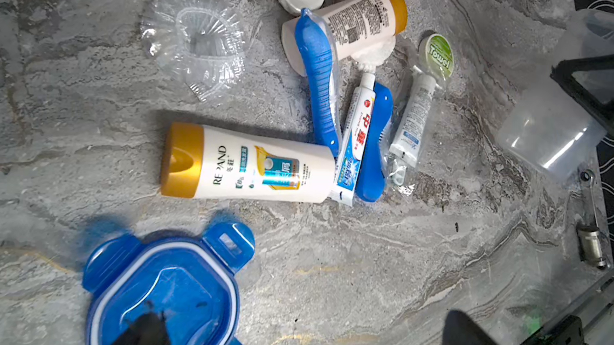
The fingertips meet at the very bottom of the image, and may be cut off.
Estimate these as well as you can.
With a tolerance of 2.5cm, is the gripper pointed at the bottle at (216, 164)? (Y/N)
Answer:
N.
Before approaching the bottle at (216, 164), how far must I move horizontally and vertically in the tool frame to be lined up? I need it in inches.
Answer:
Left: 2.1in, then down: 1.1in.
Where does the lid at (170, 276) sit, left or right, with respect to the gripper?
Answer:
Left.
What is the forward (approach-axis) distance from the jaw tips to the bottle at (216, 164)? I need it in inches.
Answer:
Around 5.0in.
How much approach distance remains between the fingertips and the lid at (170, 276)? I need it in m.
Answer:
Around 0.096m.
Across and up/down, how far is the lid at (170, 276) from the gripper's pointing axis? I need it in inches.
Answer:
Left: 3.2in, then down: 3.3in.
